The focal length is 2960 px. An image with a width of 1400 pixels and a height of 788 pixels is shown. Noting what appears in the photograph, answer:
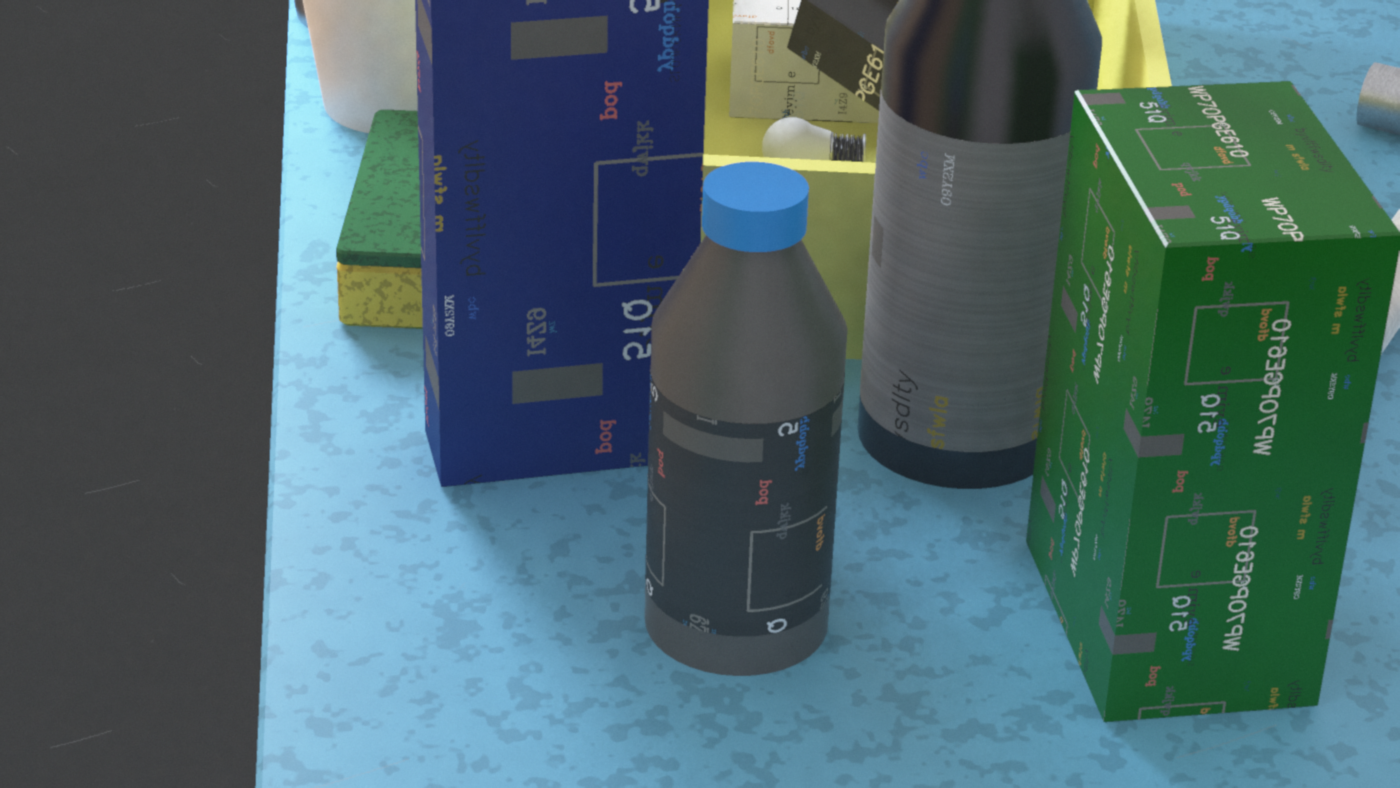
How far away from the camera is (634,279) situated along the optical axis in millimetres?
951

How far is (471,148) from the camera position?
91.3cm

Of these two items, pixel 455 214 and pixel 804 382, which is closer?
pixel 804 382

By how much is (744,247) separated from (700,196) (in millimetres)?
110

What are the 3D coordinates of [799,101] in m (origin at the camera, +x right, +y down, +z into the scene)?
(0.040, -0.119, 1.199)

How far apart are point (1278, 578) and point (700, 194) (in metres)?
0.22

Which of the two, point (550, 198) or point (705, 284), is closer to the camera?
point (705, 284)

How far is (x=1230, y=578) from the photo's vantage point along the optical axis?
860mm

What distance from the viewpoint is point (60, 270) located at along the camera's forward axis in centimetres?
251.2

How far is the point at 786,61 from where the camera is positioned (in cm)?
119.0

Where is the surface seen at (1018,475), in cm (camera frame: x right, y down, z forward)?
(10.7, 2.7, 99.0)

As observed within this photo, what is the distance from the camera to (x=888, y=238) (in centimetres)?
95.5

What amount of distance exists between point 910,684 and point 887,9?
338mm

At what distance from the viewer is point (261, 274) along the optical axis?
2.52 metres

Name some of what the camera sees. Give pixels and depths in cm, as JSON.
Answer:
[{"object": "bulb", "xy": [810, 143], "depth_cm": 115.0}, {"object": "bottle", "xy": [744, 435], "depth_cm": 85.0}]

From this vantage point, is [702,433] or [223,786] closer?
[702,433]

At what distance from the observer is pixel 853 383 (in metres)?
1.04

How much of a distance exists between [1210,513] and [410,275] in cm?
33.0
